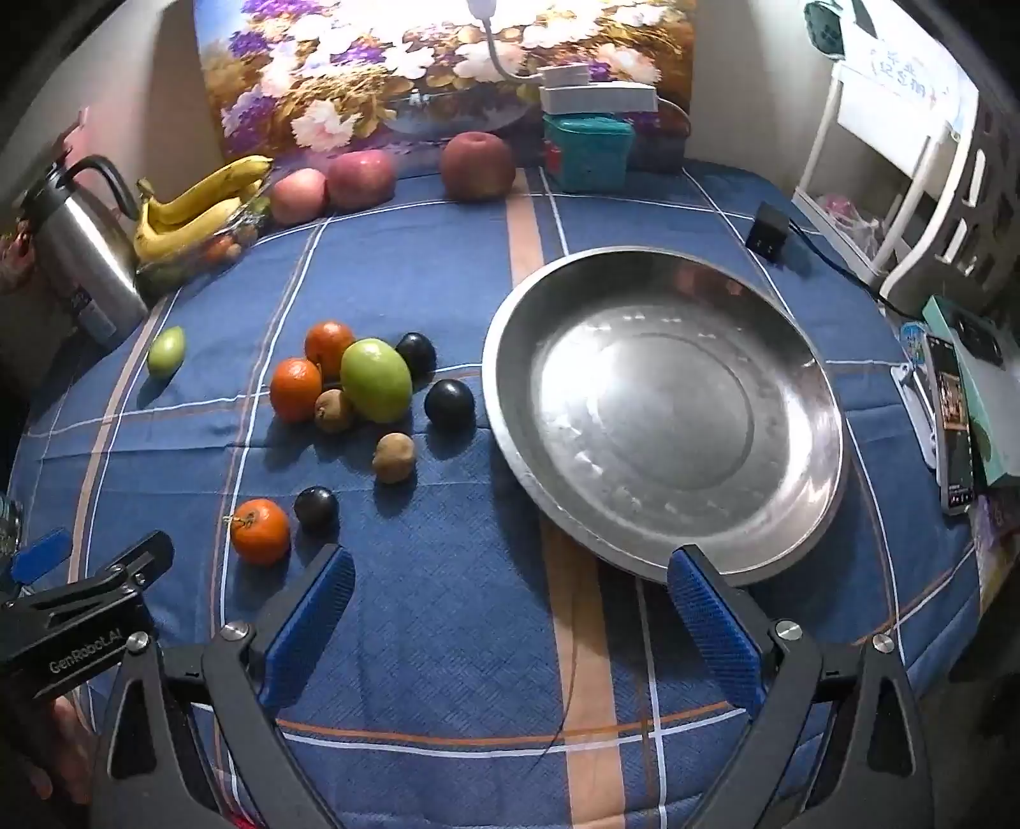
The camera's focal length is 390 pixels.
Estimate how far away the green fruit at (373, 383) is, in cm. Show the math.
Physical size ≈ 3.8 cm
Opposite edges: (351, 401), (403, 359)
Size in the image = √((403 − 351)² + (401 − 359)²) = 67 px
Distance = focal length × physical size ÷ size in the image = 390 × 3.8 ÷ 67 = 22.1 cm
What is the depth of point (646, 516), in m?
0.198
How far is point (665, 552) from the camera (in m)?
0.179
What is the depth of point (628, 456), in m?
0.215
